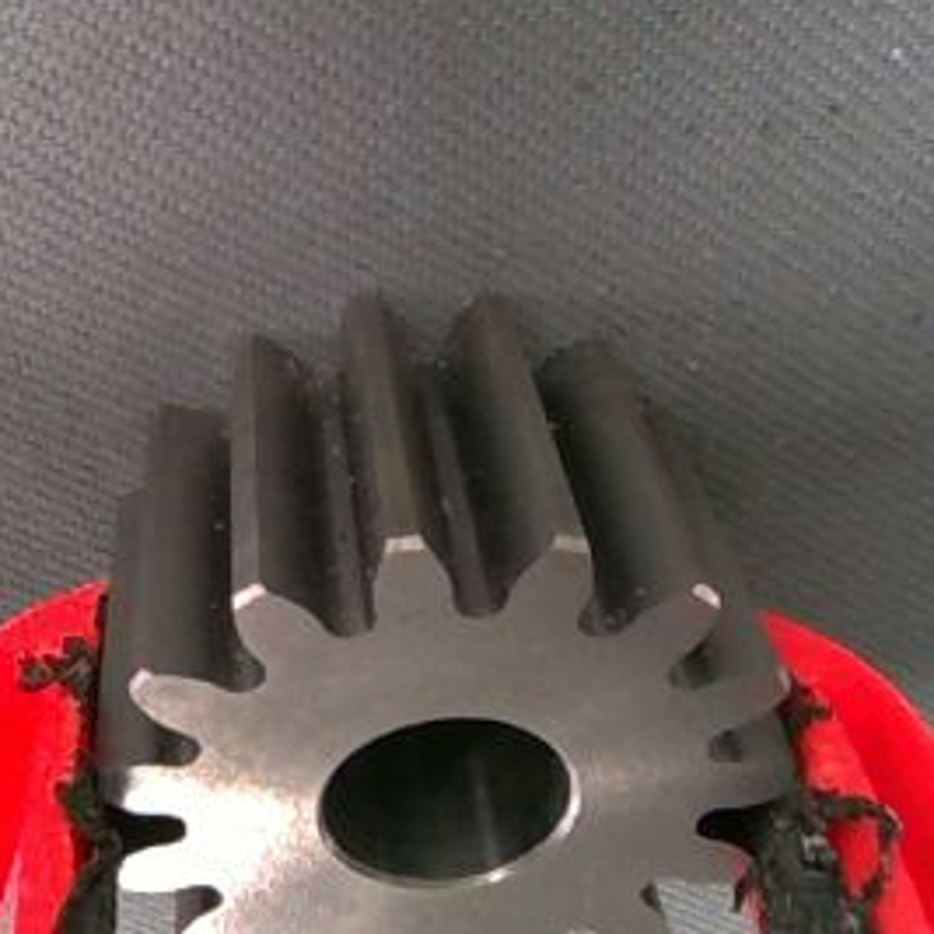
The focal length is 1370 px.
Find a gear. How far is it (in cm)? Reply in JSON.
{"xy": [442, 669], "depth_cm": 7.4}
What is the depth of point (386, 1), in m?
0.083
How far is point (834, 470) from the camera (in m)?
0.104
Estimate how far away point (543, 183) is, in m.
0.090
